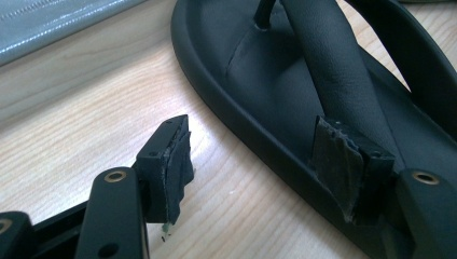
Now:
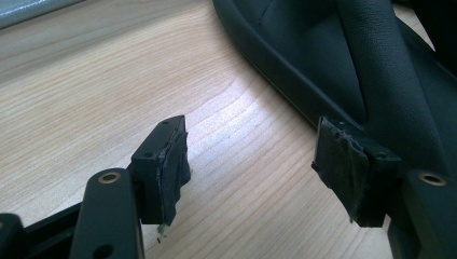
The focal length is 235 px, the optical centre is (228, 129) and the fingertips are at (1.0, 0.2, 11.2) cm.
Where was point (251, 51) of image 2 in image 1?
[219, 108]
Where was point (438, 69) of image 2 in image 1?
[412, 110]
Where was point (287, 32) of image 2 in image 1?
[256, 83]
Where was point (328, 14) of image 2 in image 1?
[297, 58]
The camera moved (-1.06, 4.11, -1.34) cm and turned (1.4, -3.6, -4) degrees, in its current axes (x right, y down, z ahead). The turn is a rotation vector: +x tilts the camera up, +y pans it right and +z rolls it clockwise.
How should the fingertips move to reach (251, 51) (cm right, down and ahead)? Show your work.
Match in image 1: (219, 108)
Lens distortion: small
With the camera's turn undone = (219, 108) rotated by (-1.4, 3.6, 4) degrees = (235, 114)
Parallax in y = 114 - 51 = 63 px
Pixels from centre = 114 - 129 = -15 px
Depth = (focal length * move down - pixels from centre * move ahead) / parallax = (235 * 4.11 - (-15) * (-1.34)) / 63 = (965.85 - 20.1) / 63 = 945.75 / 63 = 15.0 cm
Right of the camera = (x - centre x) * depth / focal length = (251 - 228) * 15.0 / 235 = 1.5 cm
Down from the camera = (y - centre y) * depth / focal length = (51 - 129) * 15.0 / 235 = -5.0 cm
Offset = (right, down, depth) - fingertips = (1.5, -5.0, 15.0) - (1.0, 0.2, 11.2) = (0.5, -5.2, 3.8) cm
Between the fingers? no
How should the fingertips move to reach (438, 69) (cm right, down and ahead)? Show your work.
Match in image 1: (412, 110)
Lens distortion: small
With the camera's turn undone = (412, 110) rotated by (-1.4, 3.6, 4) degrees = (438, 129)
Parallax in y = 129 - 69 = 60 px
Pixels from centre = 129 - 129 = 0 px
Depth = (focal length * move down - pixels from centre * move ahead) / parallax = (235 * 4.11 - 0 * (-1.34)) / 60 = (965.85 - 0) / 60 = 965.85 / 60 = 16.1 cm
Right of the camera = (x - centre x) * depth / focal length = (438 - 228) * 16.1 / 235 = 14.4 cm
Down from the camera = (y - centre y) * depth / focal length = (69 - 129) * 16.1 / 235 = -4.1 cm
Offset = (right, down, depth) - fingertips = (14.4, -4.1, 16.1) - (1.0, 0.2, 11.2) = (13.4, -4.3, 4.9) cm
Between the fingers? no
